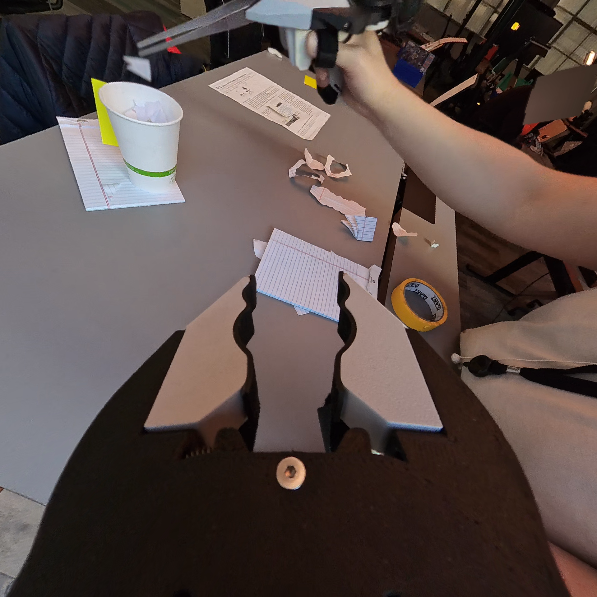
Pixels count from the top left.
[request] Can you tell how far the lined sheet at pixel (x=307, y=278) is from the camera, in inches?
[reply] 15.7 inches
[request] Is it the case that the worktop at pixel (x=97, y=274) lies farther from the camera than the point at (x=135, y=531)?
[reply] Yes
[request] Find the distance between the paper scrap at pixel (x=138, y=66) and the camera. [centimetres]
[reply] 29.4 centimetres
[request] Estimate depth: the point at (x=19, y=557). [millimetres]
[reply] 787 millimetres
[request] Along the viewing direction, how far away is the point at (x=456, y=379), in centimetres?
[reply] 7.4 centimetres
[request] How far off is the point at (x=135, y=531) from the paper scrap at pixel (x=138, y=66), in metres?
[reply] 0.432 metres
